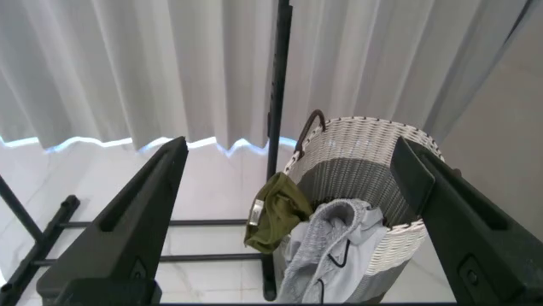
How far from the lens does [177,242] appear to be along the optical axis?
918 millimetres

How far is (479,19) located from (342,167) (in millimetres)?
932

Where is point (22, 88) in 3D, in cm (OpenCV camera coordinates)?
(-102.9, -26.7, 111.3)

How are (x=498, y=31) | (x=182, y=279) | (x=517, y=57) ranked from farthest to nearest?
(x=498, y=31), (x=517, y=57), (x=182, y=279)

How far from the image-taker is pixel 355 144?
80.9 centimetres

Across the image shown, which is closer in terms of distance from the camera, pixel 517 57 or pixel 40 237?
pixel 40 237

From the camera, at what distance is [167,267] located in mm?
846

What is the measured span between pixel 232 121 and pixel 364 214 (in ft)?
3.082

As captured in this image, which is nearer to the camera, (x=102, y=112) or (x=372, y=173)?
(x=372, y=173)

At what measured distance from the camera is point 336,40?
1.128 metres

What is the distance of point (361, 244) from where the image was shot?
18.30 inches

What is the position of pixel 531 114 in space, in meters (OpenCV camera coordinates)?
(0.891, -0.133, 0.937)

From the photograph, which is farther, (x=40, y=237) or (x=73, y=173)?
(x=73, y=173)

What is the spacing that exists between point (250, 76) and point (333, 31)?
383 millimetres

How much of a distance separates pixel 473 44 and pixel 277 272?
1.263 m

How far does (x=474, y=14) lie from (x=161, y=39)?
126.6 cm

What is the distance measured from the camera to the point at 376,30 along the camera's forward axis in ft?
3.593

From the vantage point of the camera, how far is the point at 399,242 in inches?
19.84

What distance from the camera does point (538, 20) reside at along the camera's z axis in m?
0.945

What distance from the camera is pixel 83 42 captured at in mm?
1059

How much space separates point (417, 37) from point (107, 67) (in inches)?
50.75

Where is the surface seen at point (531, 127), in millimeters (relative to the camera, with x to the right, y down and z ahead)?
(888, -86, 933)

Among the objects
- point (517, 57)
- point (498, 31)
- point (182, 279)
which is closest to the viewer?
point (182, 279)
